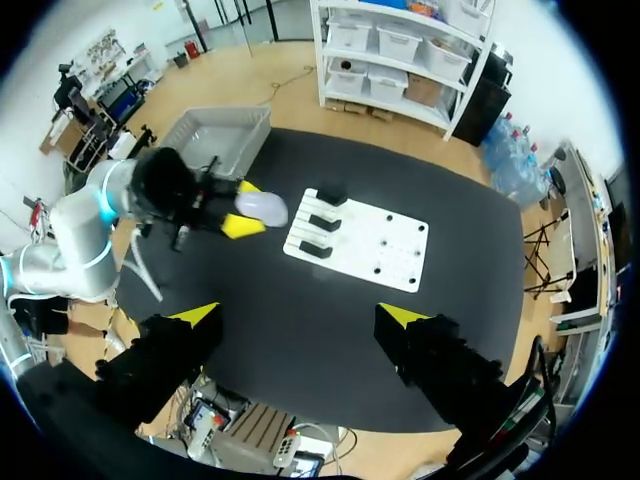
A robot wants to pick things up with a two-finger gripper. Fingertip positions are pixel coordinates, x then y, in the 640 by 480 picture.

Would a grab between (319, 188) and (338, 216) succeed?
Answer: Yes

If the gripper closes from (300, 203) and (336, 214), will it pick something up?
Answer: No

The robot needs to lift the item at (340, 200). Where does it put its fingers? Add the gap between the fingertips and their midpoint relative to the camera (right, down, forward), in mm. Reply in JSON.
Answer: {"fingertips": [[327, 212], [335, 193]], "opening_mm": 52, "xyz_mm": [53, -67, 458]}

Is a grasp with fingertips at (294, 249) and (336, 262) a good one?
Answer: Yes

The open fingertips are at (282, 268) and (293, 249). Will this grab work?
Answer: No

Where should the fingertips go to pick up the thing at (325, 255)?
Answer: [[312, 262], [319, 243]]

